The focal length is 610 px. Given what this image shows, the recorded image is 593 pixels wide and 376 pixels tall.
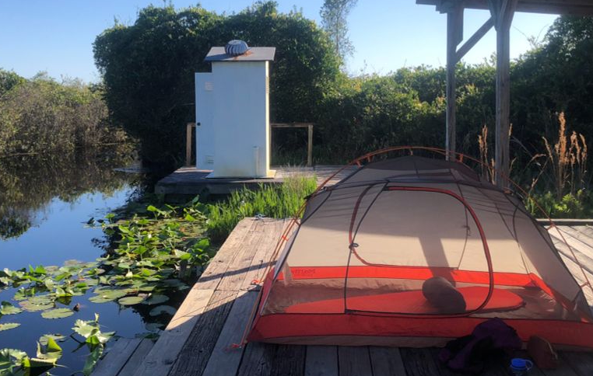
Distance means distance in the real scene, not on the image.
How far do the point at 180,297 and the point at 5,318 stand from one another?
4.47 ft

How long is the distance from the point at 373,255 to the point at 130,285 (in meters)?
2.50

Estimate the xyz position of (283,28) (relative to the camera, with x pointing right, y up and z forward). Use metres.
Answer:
(-0.29, 3.54, 13.42)

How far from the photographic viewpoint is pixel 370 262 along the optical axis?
156 inches

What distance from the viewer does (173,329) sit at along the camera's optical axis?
352 cm

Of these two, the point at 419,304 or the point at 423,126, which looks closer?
the point at 419,304

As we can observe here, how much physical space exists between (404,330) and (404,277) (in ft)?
2.31

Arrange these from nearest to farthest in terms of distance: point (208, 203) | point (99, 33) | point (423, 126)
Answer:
point (208, 203) < point (423, 126) < point (99, 33)

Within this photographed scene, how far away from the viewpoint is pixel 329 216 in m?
3.64

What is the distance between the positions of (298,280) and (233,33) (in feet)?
35.3

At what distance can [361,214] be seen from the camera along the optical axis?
374 centimetres

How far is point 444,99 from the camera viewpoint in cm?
1133

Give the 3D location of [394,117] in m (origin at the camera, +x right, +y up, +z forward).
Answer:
(1.86, 1.33, 11.54)

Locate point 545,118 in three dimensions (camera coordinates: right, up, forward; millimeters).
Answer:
(3777, 1055, 9297)

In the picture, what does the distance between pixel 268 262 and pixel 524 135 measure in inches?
252

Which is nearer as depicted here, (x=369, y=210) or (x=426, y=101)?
(x=369, y=210)

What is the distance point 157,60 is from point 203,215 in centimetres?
700

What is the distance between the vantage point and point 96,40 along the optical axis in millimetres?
14422

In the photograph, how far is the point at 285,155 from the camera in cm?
1246

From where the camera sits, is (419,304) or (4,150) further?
(4,150)

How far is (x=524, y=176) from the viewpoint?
29.1 ft

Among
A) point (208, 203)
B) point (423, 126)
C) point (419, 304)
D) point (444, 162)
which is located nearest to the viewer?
point (419, 304)

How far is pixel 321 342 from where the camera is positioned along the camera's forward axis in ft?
10.7
